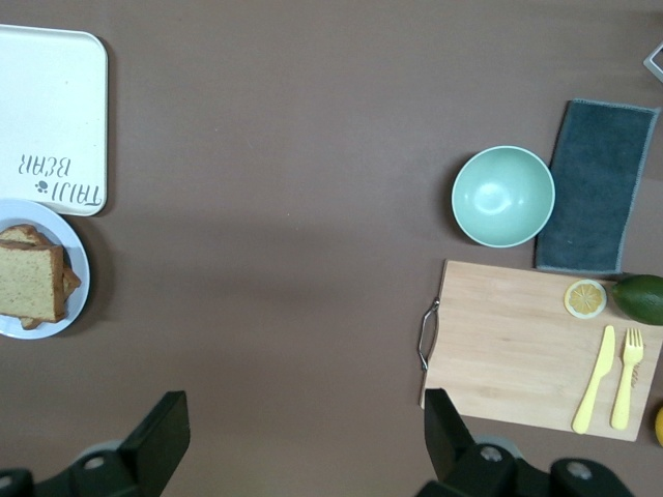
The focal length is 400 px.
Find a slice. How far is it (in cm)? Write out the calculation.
Pixel: (31, 269)
Edge pixels: (32, 246), (32, 317)
Size in pixels = 317 - 246 = 71 px
Physical size ≈ 10.4 cm
Depth = focal length * physical size / size in pixels = 400 * 10.4 / 71 = 58.6 cm
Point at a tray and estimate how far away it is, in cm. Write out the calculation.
Pixel: (54, 82)
Edge pixels: (53, 29), (53, 209)
Size in pixels = 209 - 29 = 180 px
Physical size ≈ 26.4 cm
Depth = focal length * physical size / size in pixels = 400 * 26.4 / 180 = 58.7 cm
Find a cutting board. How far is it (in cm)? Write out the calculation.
Pixel: (512, 357)
Edge pixels: (533, 424), (556, 274)
Size in pixels = sqrt((556 - 533)^2 + (424 - 274)^2) = 152 px
Physical size ≈ 23.5 cm
Depth = focal length * physical size / size in pixels = 400 * 23.5 / 152 = 61.8 cm
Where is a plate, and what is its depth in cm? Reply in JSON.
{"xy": [15, 211], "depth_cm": 59.6}
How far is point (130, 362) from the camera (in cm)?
65.2
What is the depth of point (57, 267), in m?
0.576
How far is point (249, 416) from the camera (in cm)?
65.2
